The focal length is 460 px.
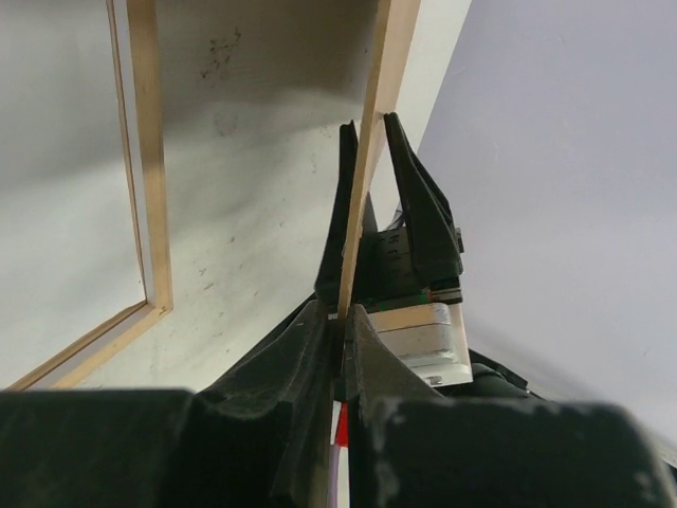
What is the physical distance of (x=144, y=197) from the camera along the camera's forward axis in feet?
0.84

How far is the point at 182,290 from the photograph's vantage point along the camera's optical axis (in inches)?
14.30

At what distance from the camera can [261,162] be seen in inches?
14.74

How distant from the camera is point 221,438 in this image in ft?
0.14

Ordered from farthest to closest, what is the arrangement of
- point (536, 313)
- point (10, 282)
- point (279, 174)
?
point (536, 313) > point (279, 174) > point (10, 282)

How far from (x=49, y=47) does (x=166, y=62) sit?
0.06 m

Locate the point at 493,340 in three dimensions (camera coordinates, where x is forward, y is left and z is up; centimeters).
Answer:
(93.5, -32.2, -17.8)

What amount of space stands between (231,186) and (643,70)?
0.62m

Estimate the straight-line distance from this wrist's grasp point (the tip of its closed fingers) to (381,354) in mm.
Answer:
53

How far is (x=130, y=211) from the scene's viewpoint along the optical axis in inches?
10.75

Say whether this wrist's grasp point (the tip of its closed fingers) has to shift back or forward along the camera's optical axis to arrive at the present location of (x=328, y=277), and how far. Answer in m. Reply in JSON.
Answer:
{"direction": "forward", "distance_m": 0.096}

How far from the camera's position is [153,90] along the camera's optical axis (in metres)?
0.23

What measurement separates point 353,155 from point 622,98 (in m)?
0.57

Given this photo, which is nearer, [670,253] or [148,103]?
[148,103]

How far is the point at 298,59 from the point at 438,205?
0.16m

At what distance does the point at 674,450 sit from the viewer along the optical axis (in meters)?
0.85

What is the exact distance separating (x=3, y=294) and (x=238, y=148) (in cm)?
17.2

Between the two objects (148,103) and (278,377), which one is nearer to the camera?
(278,377)

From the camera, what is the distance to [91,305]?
11.03 inches

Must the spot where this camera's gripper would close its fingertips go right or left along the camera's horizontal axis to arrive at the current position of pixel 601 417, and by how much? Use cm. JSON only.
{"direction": "right", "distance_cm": 1.9}

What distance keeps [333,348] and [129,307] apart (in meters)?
0.23

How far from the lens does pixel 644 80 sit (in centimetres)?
63.4

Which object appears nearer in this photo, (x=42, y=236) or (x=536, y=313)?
(x=42, y=236)

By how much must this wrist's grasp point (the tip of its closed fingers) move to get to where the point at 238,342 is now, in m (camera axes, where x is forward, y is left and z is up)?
(0.363, 0.111, -0.079)

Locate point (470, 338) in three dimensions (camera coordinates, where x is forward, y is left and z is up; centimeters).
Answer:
(96.2, -28.1, -17.9)

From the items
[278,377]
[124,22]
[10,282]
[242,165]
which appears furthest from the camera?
[242,165]

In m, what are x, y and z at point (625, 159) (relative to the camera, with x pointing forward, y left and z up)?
(0.685, -0.442, 0.146)
